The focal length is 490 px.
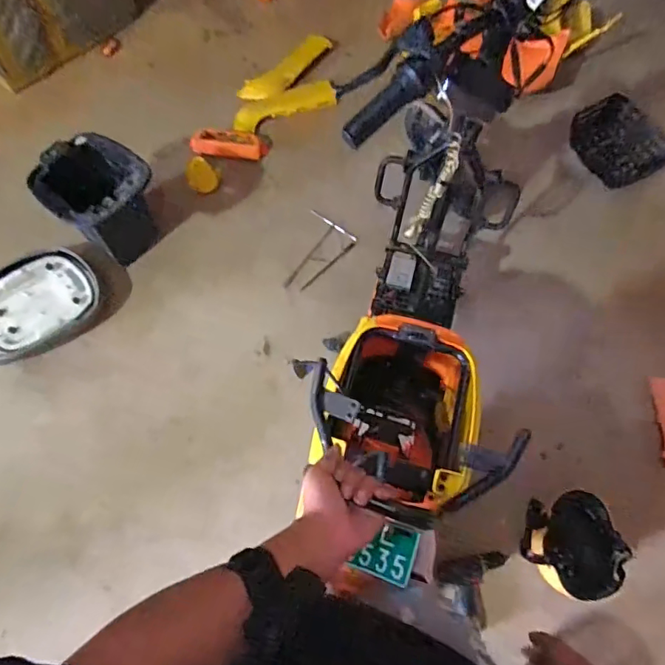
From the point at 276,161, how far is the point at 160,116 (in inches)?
26.45

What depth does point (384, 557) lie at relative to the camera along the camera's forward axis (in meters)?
0.836

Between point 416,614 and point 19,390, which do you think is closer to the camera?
point 416,614

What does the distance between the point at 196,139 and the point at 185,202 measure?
21.0cm

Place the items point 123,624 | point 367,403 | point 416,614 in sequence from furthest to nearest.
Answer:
1. point 367,403
2. point 416,614
3. point 123,624

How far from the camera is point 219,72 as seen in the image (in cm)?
201.3

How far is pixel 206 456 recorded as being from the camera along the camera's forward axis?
1.457 metres

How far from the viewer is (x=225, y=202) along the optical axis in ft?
5.326

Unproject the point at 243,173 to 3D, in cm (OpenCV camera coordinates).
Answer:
(-29.4, -52.5, 162.1)

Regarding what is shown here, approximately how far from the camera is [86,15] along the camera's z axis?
5.232 feet

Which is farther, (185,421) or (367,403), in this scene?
(185,421)

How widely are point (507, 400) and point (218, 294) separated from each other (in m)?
1.081

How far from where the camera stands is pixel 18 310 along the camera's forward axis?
1.335 m

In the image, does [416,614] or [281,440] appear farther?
[281,440]

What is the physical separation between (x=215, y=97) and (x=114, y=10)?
46.5cm

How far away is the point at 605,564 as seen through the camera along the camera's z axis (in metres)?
1.247

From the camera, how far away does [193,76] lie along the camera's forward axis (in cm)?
196.6

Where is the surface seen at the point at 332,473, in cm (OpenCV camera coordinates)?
(0.0, 16.0, 55.7)

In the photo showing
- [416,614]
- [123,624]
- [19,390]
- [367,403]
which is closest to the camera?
[123,624]

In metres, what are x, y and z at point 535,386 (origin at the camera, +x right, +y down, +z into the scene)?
(0.728, 0.192, 1.765)

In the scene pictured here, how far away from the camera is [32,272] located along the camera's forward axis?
1366 mm

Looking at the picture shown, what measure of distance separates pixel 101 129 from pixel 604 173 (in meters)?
1.866

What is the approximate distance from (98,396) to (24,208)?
0.786 meters
